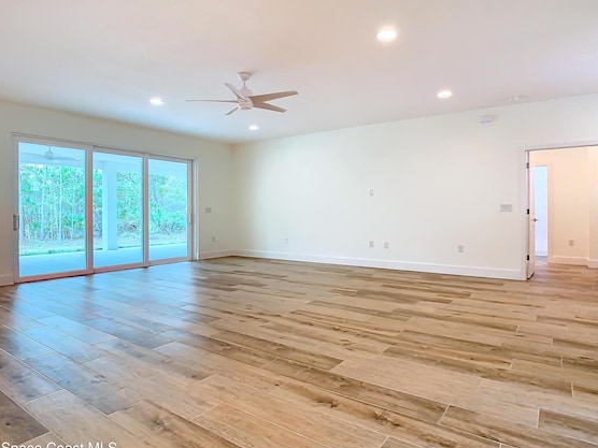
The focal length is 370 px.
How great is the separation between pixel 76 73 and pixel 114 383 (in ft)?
11.9

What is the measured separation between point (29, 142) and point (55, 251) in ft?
6.01

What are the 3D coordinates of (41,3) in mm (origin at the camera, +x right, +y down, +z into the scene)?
(-1988, -1703, 2762)

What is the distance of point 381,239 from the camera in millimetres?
6907

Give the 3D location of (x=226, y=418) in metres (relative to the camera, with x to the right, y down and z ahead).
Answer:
(-0.37, 1.00, 1.91)

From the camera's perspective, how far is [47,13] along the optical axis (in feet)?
9.50

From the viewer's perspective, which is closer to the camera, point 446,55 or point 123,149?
point 446,55

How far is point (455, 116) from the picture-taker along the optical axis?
6099mm

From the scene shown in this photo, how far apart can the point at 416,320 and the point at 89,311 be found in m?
3.44

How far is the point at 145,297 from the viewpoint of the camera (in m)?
4.63

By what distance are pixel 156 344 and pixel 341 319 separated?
1711 mm

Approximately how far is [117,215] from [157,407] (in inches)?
225

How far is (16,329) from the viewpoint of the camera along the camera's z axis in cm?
336

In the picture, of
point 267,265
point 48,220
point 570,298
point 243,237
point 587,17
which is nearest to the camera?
point 587,17

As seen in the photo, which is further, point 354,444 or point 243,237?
point 243,237

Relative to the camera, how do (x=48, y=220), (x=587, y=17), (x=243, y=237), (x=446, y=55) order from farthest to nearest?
(x=243, y=237), (x=48, y=220), (x=446, y=55), (x=587, y=17)

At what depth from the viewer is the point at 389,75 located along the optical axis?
434 cm

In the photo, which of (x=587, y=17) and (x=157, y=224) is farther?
(x=157, y=224)

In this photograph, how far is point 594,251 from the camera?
7.06 meters

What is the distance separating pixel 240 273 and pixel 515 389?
15.7 ft

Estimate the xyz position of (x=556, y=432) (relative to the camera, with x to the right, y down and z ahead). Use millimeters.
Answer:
(1235, 999, 1791)

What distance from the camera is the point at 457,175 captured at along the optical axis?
6.13m

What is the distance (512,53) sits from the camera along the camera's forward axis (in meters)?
3.72
